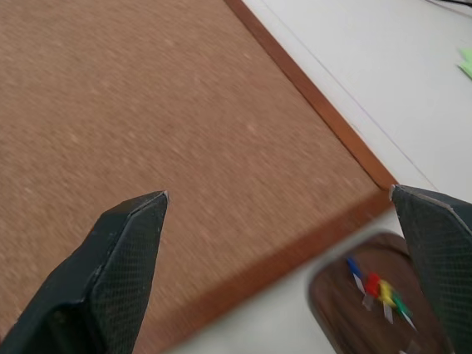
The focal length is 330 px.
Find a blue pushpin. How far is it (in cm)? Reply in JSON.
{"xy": [354, 267], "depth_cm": 22.1}
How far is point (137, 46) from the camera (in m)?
0.295
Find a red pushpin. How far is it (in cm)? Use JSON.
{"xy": [372, 282], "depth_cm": 21.8}
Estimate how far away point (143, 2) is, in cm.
32.8
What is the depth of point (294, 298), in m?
0.215
